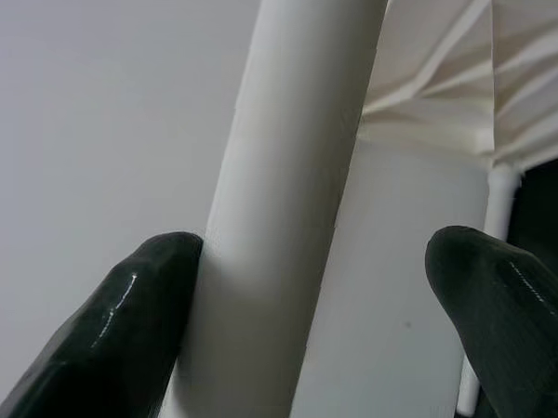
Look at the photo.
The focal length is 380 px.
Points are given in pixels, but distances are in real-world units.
**Judging from the image, how far is pixel x=471, y=314 from pixel x=251, y=361?**
approximately 4.7 centimetres

**Pixel x=225, y=298 is how far from the camera?**
approximately 7.8 centimetres

**Has pixel x=251, y=361 got more than 20 centimetres of space between it and the camera? True or false?**
false

